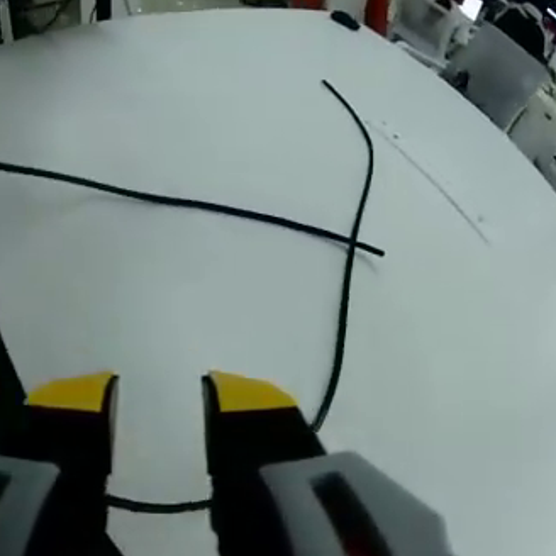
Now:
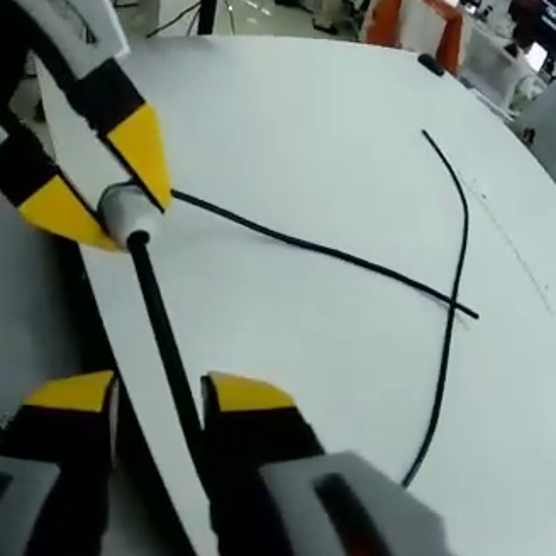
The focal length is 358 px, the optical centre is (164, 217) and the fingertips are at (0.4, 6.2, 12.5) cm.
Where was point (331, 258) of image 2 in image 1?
[208, 212]
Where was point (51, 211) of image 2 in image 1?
out of view
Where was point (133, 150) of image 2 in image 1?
out of view
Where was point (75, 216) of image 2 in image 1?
out of view
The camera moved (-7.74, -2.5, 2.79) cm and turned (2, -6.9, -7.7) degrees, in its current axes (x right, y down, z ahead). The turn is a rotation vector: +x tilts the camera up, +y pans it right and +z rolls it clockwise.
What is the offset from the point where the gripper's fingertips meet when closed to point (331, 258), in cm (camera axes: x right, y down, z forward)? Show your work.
In image 1: (208, 212)
Lens distortion: too large to triangulate
Estimated depth ≈ 30.8 cm
Right of the camera ≈ 15.7 cm
Down from the camera ≈ 3.8 cm
Offset = (right, down, depth) - fingertips = (15.7, 3.8, 30.8) - (0.4, 6.2, 12.5) = (15.3, -2.4, 18.3) cm
Between the fingers? no
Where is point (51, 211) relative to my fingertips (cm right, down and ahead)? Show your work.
In image 1: out of view, so can't triangulate
Estimated depth ≈ 13.1 cm
Right of the camera ≈ -4.3 cm
Down from the camera ≈ -0.3 cm
Offset = (right, down, depth) - fingertips = (-4.3, -0.3, 13.1) - (0.4, 6.2, 12.5) = (-4.7, -6.5, 0.6) cm
Between the fingers? no
